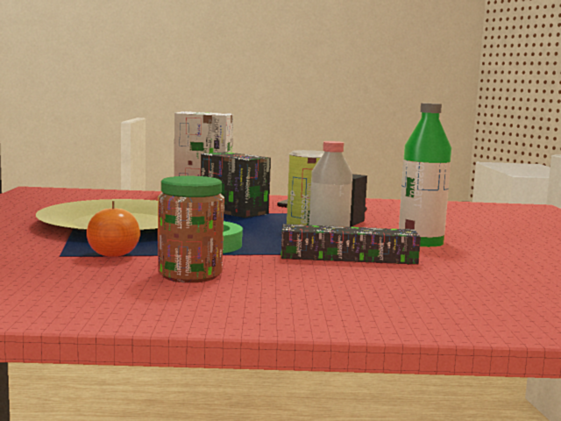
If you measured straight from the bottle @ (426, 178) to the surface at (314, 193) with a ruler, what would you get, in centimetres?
16.1 centimetres.
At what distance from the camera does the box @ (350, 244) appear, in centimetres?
89.4 centimetres.
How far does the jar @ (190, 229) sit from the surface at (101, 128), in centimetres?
285.2 centimetres.
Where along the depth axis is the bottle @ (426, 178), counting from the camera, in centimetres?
98.7 centimetres.
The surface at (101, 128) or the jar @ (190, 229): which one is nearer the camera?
The jar @ (190, 229).
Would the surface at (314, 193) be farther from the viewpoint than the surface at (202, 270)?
Yes.
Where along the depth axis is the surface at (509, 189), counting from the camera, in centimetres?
283.7 centimetres.
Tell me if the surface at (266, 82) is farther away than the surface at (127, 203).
Yes.
